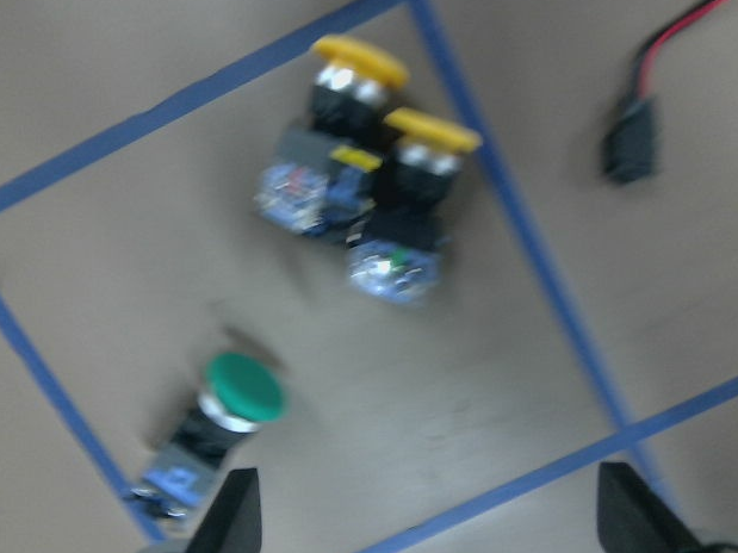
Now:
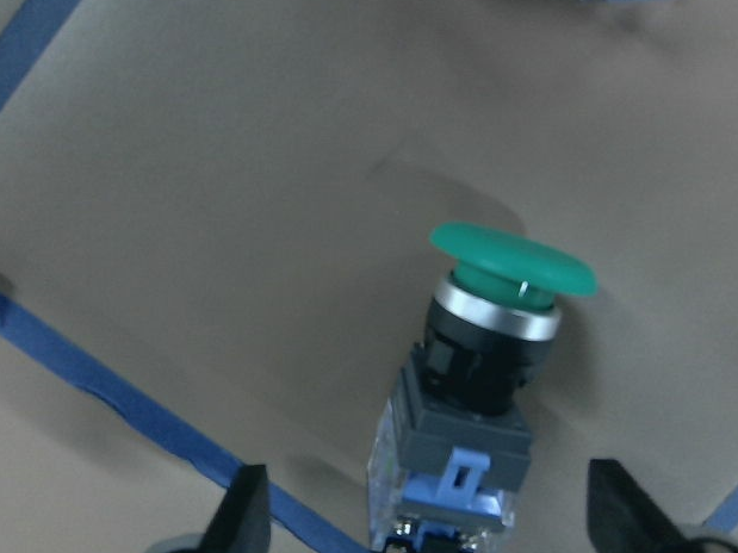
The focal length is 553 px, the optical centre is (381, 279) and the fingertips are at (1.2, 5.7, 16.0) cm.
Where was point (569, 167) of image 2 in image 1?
[321, 345]
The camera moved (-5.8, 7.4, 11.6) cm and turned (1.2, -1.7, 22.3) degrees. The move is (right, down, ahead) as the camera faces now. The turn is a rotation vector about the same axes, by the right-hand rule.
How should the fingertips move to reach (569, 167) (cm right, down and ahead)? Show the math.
Match in image 1: (321, 345)
Lens distortion: small
Corrected for the turn = (321, 345) rotated by (-1.2, 1.7, -22.3) degrees = (369, 371)
Shift in y = 371 - 167 = 204 px
Pixels from centre = 371 - 279 = 92 px
Depth = (focal length * move down - pixels from centre * move ahead) / shift = (553 * 7.4 - 92 * 11.6) / 204 = (4092.2 - 1067.2) / 204 = 3025 / 204 = 14.8 cm
Right of the camera = (x - centre x) * depth / focal length = (569 - 381) * 14.8 / 553 = 5.0 cm
Down from the camera = (y - centre y) * depth / focal length = (167 - 279) * 14.8 / 553 = -3.0 cm
Offset = (right, down, depth) - fingertips = (5.0, -3.0, 14.8) - (1.2, 5.7, 16.0) = (3.8, -8.7, -1.2) cm
Would the fingertips close on that exact spot? no
